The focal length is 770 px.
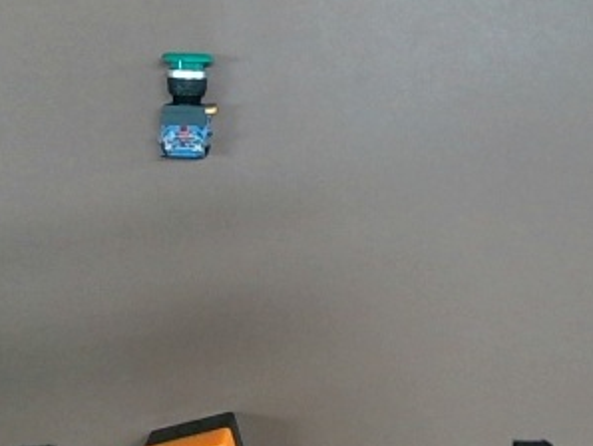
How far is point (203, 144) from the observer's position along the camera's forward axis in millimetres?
578

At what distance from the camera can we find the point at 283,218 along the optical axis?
0.611m

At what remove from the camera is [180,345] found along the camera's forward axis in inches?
24.89

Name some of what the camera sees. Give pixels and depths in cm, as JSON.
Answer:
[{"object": "green-capped switch", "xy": [186, 108], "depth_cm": 57.1}]

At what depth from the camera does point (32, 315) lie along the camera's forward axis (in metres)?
0.632

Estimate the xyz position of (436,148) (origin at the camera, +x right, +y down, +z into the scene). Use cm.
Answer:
(11.0, -5.9, 59.8)

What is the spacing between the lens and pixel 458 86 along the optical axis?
589mm

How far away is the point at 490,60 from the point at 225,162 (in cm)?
22.1

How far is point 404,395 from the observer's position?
0.633 meters

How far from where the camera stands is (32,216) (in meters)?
0.618

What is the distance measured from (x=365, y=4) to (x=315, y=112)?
0.091 m

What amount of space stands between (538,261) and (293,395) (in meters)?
0.225

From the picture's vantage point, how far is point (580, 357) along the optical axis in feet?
2.043

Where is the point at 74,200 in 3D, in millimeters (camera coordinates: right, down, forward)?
(-173, -19, 614)

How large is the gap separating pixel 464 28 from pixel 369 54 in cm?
7.6

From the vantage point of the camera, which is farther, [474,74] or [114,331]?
[114,331]

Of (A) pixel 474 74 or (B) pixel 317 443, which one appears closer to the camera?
(A) pixel 474 74
